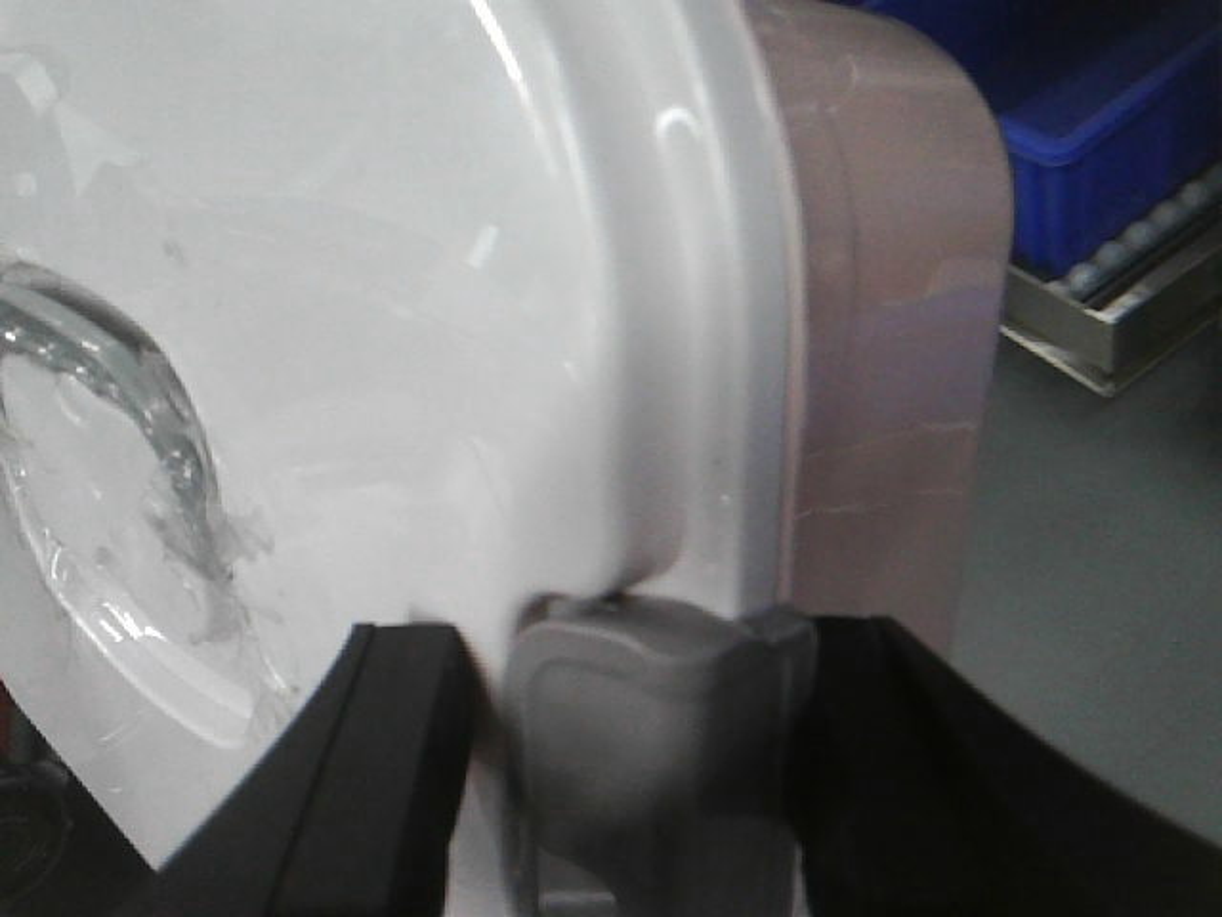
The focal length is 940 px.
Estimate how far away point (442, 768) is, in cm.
9.0
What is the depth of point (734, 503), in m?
0.096
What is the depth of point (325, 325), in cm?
11.4
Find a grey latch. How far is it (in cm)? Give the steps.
Position in the image: (652, 707)
Endpoints: (514, 757), (783, 757)
Span in the image = 783 - 514 = 269 px
True span ~ 2.8 cm
Depth = focal length * true span / span in the image = 940 * 2.8 / 269 = 9.8 cm
